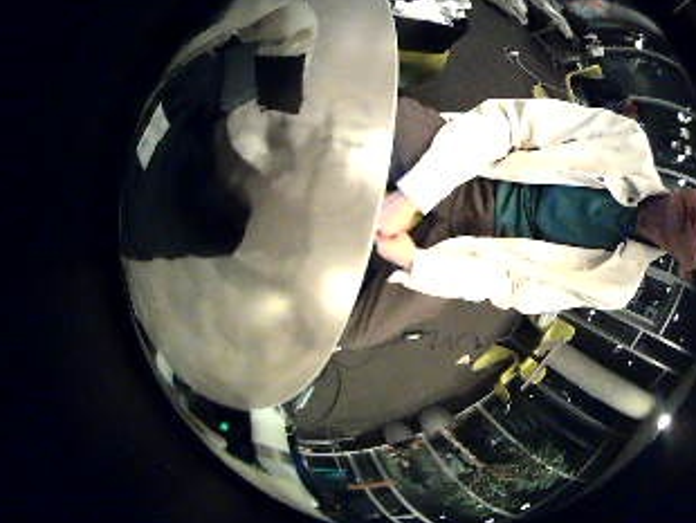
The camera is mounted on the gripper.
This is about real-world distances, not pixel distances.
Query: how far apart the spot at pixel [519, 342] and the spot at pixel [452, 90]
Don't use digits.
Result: One hundred twenty-three inches.
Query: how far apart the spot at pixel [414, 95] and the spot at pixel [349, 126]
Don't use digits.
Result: Thirty-eight inches.
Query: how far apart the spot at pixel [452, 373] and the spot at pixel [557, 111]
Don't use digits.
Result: One hundred inches.
